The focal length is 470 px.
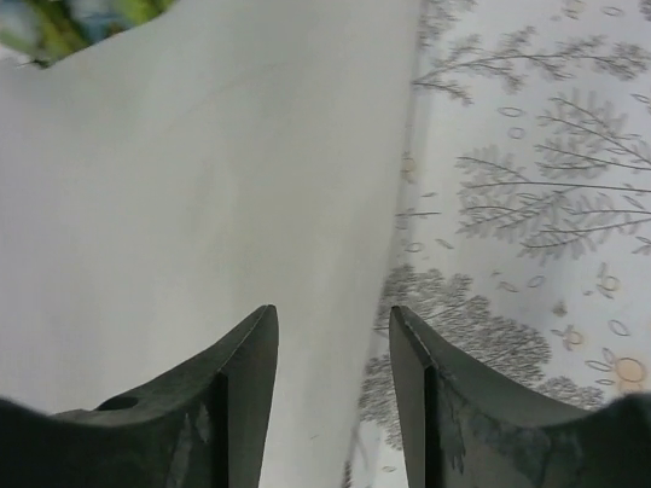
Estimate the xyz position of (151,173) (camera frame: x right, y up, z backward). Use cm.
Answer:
(-11.7, 4.7, -32.1)

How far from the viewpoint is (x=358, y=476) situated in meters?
0.233

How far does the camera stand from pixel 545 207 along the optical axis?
21.9cm

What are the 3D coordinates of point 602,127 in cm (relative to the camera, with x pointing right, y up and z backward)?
(12.7, 5.4, -21.5)

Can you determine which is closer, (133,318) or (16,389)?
(133,318)

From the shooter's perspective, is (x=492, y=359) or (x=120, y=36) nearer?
(x=492, y=359)

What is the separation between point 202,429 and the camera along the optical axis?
0.067m

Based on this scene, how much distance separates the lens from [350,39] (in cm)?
27.7

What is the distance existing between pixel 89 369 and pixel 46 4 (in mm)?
235

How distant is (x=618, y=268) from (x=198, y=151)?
0.247 m

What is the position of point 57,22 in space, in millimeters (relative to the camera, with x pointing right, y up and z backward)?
(-172, 142, -308)

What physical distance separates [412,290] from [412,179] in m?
0.058

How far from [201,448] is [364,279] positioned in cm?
18.7

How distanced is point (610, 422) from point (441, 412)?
0.145 ft

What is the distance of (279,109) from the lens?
296mm

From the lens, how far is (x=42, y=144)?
0.356m

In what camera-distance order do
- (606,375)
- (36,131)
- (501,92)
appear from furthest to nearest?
(36,131)
(501,92)
(606,375)

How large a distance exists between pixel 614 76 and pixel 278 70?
184 mm

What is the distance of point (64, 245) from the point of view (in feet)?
1.117

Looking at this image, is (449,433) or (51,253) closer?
(449,433)

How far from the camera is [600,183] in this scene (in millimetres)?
211

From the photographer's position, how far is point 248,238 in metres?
0.289

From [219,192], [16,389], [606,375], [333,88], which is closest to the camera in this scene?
[606,375]
